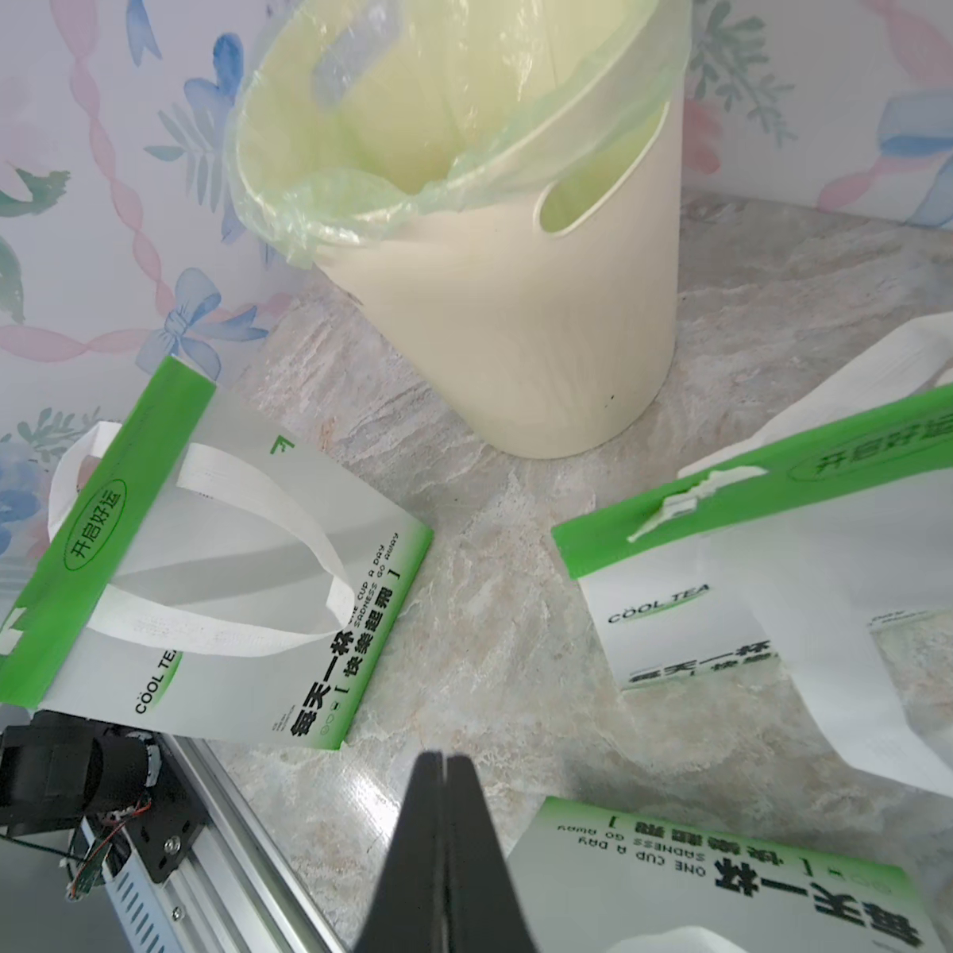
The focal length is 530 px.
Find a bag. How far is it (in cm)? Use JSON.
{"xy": [840, 527], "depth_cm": 18.2}
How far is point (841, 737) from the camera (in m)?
0.187
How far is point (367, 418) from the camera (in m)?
0.610
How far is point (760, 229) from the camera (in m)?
0.500
